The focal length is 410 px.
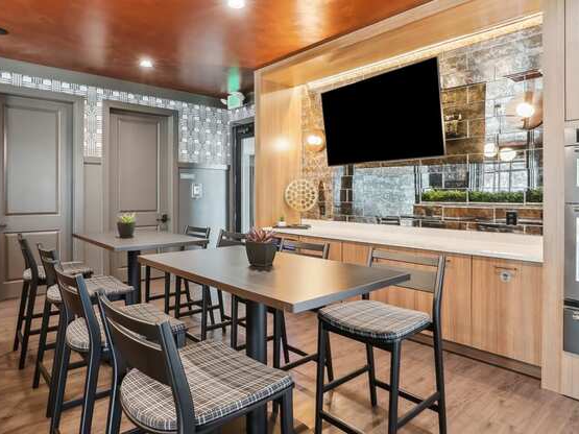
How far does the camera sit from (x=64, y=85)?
4.66 metres

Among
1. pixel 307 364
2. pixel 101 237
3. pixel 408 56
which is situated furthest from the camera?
pixel 408 56

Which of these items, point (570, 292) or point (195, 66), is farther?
point (195, 66)

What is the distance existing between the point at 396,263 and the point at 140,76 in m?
3.73

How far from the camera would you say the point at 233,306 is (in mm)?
2696

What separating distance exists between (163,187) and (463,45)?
3993 mm

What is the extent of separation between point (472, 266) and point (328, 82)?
2743 millimetres

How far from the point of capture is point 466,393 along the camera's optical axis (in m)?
2.44

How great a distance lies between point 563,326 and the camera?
95.2 inches

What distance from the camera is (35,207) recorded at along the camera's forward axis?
4.58m

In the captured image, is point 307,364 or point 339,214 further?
point 339,214

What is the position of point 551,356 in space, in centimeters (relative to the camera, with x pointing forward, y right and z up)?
(248, 156, -83)

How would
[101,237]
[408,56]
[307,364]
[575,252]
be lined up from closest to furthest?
[575,252], [307,364], [101,237], [408,56]

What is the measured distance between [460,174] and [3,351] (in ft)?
12.6

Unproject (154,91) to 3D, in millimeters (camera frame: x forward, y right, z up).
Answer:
(5329, -1769, 1650)

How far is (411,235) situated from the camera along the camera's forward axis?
12.5ft

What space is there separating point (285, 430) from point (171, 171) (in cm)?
475

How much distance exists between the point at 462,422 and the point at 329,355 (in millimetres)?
769

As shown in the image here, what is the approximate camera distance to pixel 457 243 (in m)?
3.24

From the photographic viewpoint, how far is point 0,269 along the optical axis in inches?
171

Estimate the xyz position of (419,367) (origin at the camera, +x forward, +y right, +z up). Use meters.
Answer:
(2.81, 0.88, -1.03)

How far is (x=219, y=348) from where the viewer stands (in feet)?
5.19

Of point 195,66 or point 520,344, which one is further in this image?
point 195,66
